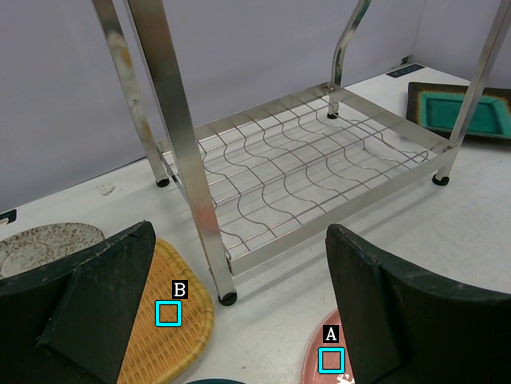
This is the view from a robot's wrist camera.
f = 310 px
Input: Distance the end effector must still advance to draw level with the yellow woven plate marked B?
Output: 1.5 inches
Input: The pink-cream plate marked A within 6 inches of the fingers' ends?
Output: No
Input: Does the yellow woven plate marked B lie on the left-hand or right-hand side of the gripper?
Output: Left
